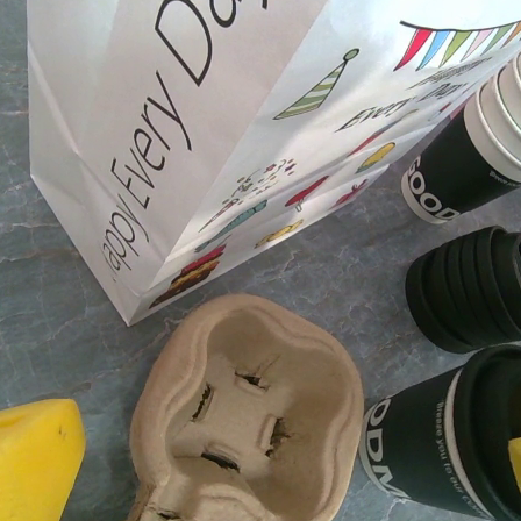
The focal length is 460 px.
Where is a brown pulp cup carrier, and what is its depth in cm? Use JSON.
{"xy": [247, 421], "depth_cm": 25.1}
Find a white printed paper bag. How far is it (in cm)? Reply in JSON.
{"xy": [200, 95], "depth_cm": 11.7}
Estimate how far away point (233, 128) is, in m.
0.115
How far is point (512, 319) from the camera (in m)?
0.321
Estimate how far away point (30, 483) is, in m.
0.079
